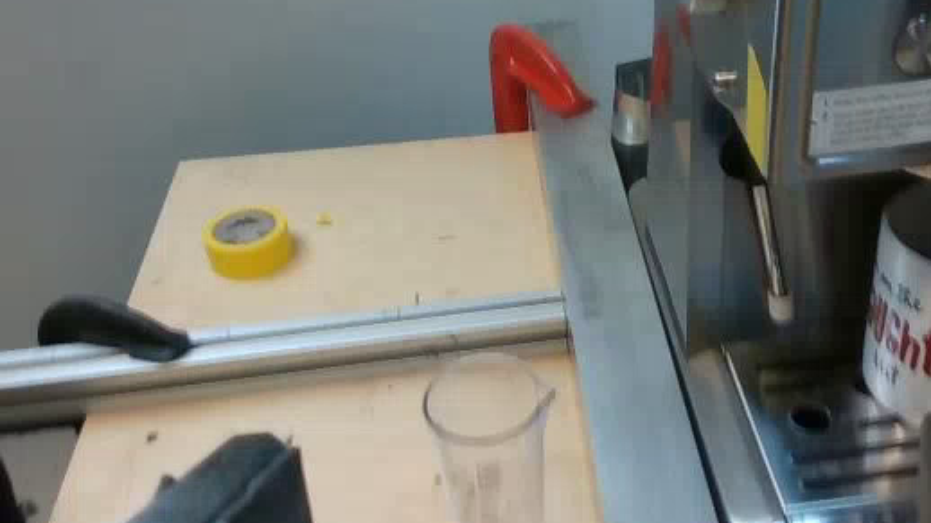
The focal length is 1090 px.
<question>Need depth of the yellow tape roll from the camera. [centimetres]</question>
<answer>72.4 centimetres</answer>
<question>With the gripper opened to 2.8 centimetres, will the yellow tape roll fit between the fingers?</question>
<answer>No</answer>
